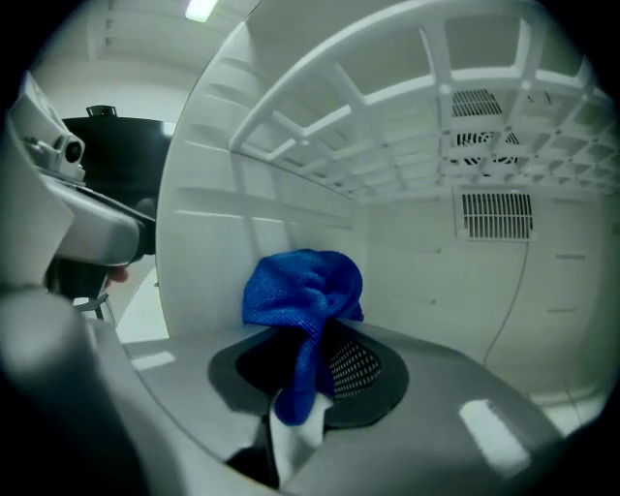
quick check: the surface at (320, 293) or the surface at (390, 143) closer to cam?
surface at (390, 143)
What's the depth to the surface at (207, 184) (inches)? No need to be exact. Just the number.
3
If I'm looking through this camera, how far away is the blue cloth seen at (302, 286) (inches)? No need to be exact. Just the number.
4
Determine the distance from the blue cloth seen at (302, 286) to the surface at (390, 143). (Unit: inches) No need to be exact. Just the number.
4
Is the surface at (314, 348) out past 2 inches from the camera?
Yep
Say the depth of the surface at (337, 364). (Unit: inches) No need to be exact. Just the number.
3
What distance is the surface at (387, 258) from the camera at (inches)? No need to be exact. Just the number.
7
